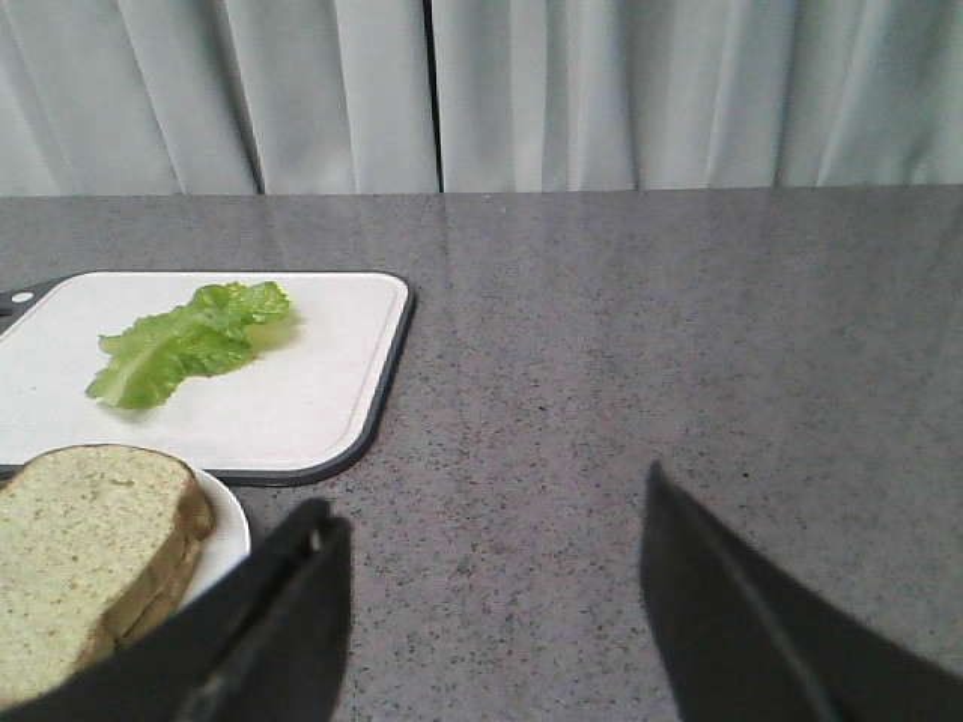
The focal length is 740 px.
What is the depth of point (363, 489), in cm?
42.2
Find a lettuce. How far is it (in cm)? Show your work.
Location: (199, 339)
Edges: (86, 392), (285, 296)
Size in pixels = √((285 - 86)² + (392 - 296)²) = 221 px
Real size ≈ 14.6 cm
Depth = focal length · real size / size in pixels = 740 · 14.6 / 221 = 48.9 cm
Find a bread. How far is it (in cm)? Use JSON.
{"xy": [106, 522], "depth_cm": 35.2}
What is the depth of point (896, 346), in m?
0.512
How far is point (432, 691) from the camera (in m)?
0.320
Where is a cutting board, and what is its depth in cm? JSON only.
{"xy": [286, 420], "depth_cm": 46.7}
